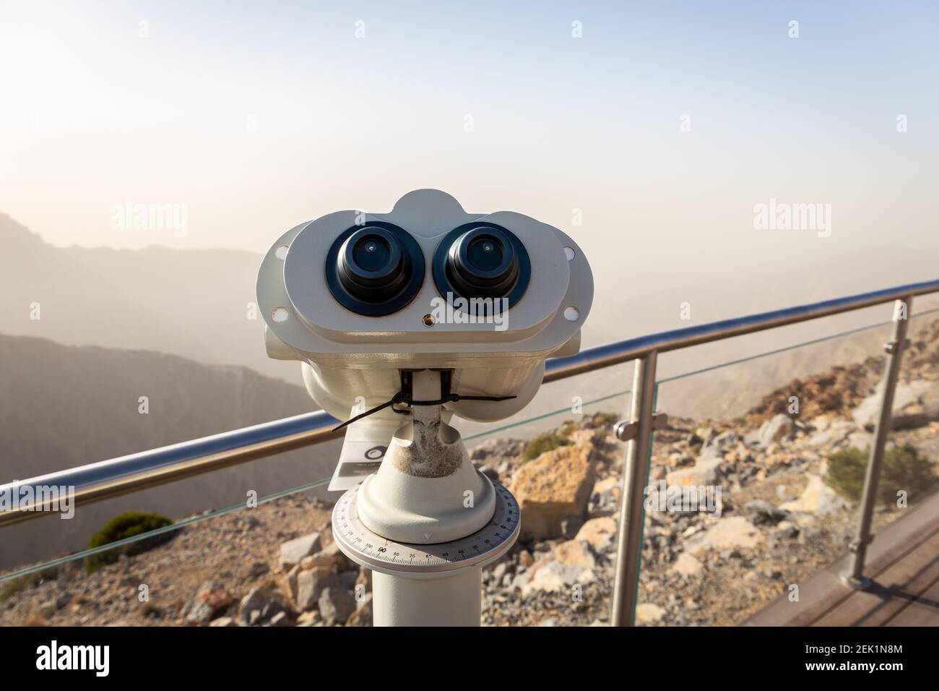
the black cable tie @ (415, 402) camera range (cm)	82
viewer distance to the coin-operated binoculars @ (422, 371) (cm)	82
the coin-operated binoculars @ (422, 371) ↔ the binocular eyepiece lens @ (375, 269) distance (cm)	18
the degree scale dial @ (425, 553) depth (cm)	79
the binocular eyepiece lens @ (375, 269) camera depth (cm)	68
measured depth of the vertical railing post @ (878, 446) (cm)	210
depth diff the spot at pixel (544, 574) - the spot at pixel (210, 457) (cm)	87
